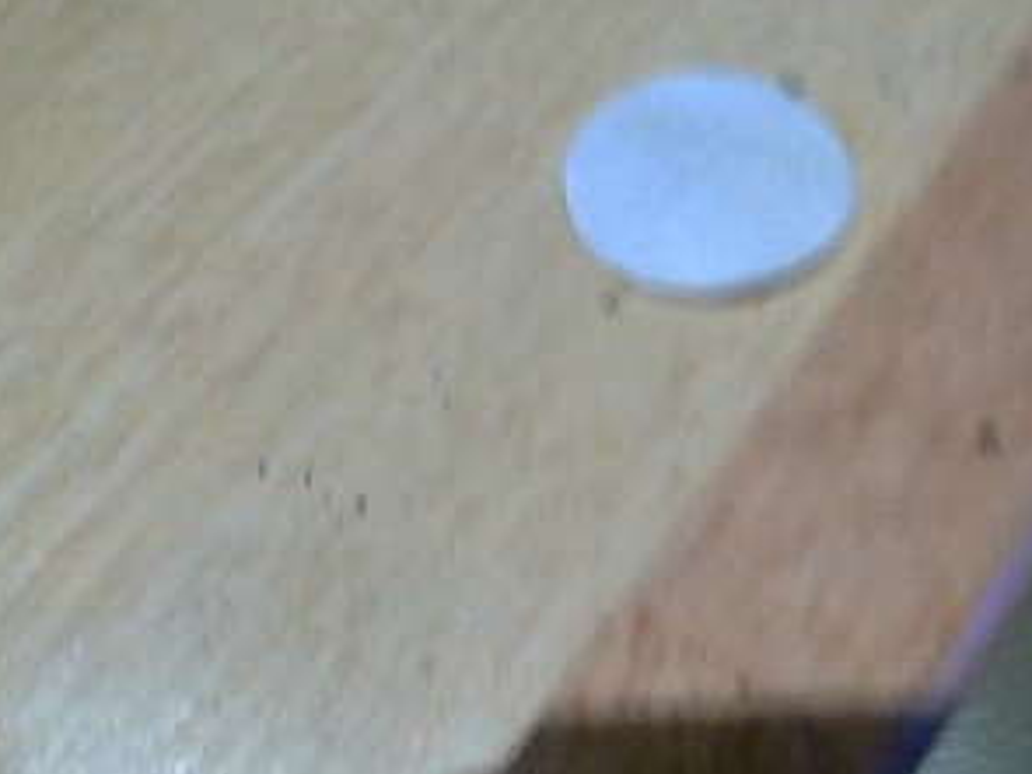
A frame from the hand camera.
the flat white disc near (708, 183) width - 2.5 centimeters
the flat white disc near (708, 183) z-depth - 12.3 centimeters
